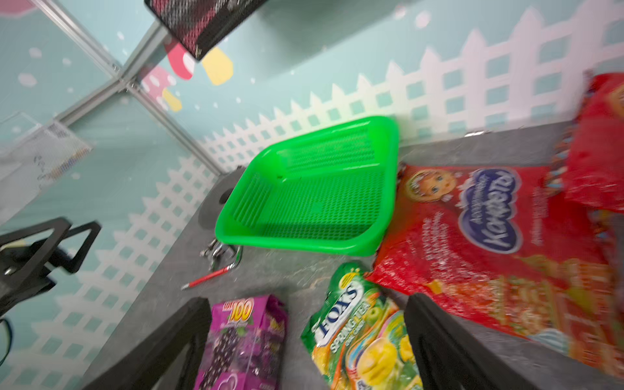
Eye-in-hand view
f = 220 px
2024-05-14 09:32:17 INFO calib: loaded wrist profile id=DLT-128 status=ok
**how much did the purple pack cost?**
i can't tell the price from a photo.

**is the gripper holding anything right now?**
doesn't look like it, its fingers are apart

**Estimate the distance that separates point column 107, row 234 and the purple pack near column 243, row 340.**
Approximately 0.617 m

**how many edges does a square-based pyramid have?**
eight

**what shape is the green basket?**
rectangular with rounded corners

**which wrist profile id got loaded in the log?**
DLT-128

